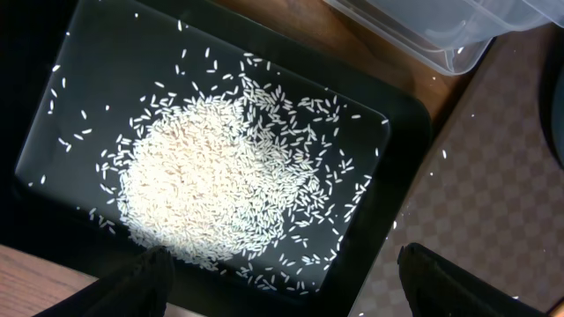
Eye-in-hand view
Relative to the gripper, how far over to the left or right is the shallow black tray seen at (63, 241), in m? Format: JSON Positive means right. Answer: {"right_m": -0.152}
Tool tip moves 0.057 m along its heading. Still short of the shallow black tray seen at (63, 241) afterwards? Format: JSON Answer: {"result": true}
